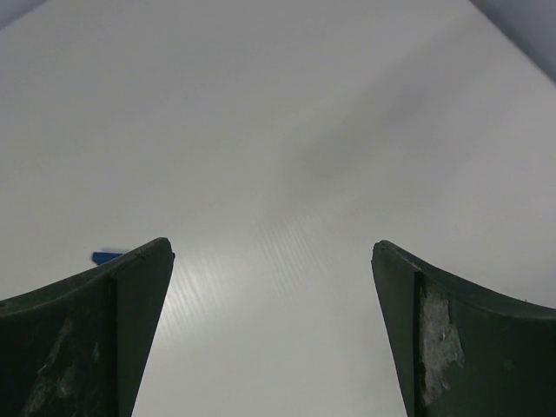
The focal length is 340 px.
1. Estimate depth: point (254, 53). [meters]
0.371 meters
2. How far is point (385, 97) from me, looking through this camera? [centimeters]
32.3 centimeters
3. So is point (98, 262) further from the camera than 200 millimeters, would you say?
Yes
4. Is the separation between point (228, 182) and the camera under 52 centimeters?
Yes
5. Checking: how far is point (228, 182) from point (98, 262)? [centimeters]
15.2 centimeters
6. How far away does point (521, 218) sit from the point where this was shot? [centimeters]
26.9 centimeters
